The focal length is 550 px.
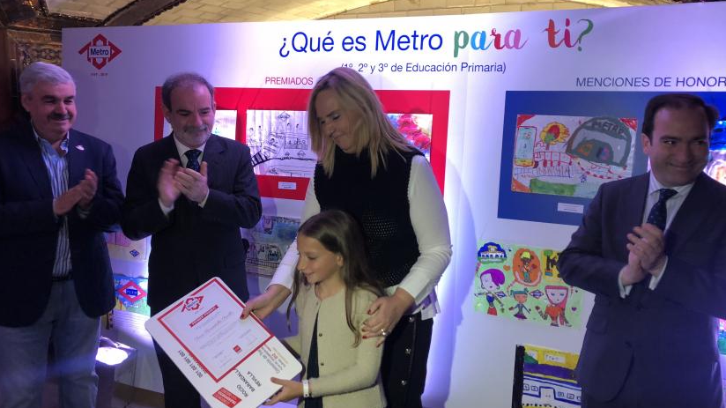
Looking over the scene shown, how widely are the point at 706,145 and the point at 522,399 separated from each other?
1.59 metres

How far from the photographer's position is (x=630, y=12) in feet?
8.02

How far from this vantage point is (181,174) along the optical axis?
229 cm

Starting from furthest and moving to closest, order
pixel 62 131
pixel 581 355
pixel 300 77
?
pixel 300 77
pixel 62 131
pixel 581 355

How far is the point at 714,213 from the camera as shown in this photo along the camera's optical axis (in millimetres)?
1739

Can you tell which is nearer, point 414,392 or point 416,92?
point 414,392

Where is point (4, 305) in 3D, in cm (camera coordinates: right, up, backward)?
(-159, -45, -247)

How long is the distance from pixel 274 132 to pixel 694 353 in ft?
7.71

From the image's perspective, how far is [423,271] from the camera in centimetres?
189

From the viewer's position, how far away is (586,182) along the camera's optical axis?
260cm

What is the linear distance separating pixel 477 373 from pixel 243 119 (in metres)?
1.97

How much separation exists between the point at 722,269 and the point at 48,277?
269cm

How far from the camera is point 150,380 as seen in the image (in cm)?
365

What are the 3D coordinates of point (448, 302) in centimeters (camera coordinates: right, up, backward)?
(45, -52, -292)

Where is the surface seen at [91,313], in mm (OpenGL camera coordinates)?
(-1289, -518, -2638)

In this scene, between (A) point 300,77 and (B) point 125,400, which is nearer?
(A) point 300,77

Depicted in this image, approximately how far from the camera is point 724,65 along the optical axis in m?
2.30

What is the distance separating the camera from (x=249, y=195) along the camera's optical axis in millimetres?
2592

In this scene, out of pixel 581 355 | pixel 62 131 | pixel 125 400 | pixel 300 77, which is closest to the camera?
pixel 581 355

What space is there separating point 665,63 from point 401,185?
1383mm

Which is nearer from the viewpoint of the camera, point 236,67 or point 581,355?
point 581,355

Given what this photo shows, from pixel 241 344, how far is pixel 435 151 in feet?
4.78

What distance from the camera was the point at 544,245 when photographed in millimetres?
2700
